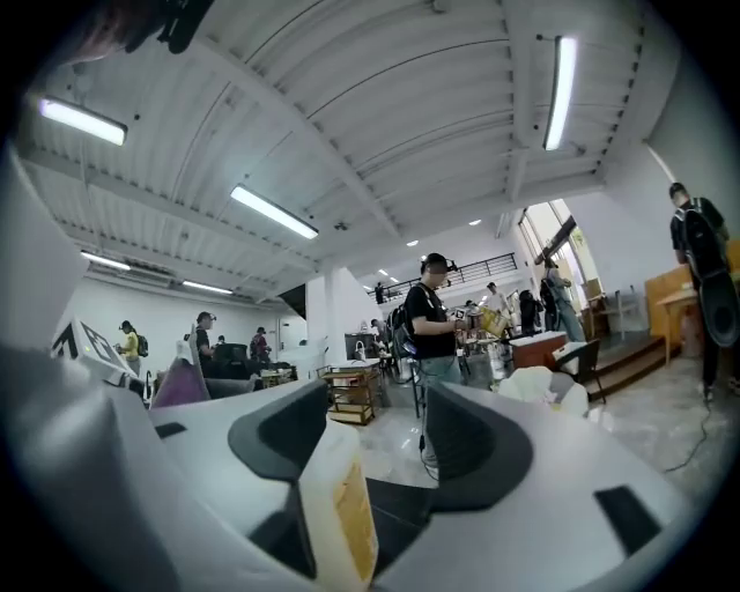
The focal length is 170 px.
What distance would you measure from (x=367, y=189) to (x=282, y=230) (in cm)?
160.3

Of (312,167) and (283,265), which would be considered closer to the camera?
(312,167)

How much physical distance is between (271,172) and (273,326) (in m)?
4.56

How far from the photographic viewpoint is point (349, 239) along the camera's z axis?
3.23 meters

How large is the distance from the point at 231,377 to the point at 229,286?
11.234 feet

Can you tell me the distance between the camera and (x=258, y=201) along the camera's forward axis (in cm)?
159.9

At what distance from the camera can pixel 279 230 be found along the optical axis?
2641 millimetres

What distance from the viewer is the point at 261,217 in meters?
2.26

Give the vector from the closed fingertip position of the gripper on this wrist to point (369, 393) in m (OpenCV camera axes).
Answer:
(-0.062, 1.300, 2.186)

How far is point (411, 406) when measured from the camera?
2372 mm

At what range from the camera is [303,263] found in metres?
3.54

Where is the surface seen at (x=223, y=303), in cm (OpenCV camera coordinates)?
(-413.9, 14.6, 393.2)

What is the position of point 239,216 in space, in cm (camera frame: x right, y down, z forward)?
(-202.2, -122.8, 210.9)

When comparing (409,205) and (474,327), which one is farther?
(409,205)

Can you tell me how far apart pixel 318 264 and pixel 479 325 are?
3476 millimetres

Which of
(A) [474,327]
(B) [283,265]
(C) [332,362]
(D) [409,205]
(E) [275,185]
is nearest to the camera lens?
(A) [474,327]

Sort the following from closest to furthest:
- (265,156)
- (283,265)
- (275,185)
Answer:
(265,156) < (275,185) < (283,265)

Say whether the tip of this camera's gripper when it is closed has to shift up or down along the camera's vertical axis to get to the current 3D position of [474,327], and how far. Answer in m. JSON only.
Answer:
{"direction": "down", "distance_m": 0.152}

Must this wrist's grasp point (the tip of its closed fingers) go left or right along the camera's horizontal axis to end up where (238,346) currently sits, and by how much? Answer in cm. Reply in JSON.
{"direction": "left", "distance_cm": 122.9}

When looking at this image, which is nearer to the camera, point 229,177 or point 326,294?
point 229,177

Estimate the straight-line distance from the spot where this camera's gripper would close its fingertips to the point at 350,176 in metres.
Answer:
2.18

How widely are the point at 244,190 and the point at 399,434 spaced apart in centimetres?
313.4

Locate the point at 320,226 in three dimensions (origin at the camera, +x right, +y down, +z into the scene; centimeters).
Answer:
(-89.3, -121.0, 273.3)

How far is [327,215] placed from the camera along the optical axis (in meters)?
2.52

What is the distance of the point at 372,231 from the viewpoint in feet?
10.15

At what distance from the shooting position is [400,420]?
6.579ft

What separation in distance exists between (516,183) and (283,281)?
5228 mm
